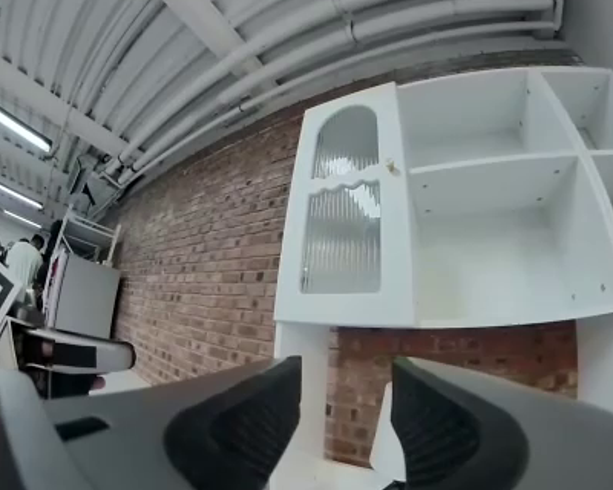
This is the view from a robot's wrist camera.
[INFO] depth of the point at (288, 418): 8.9 cm
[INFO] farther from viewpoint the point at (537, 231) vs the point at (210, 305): the point at (210, 305)
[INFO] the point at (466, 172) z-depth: 41.7 cm
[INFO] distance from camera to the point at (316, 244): 51.5 cm
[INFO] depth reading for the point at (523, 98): 43.9 cm
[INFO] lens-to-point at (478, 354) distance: 50.1 cm
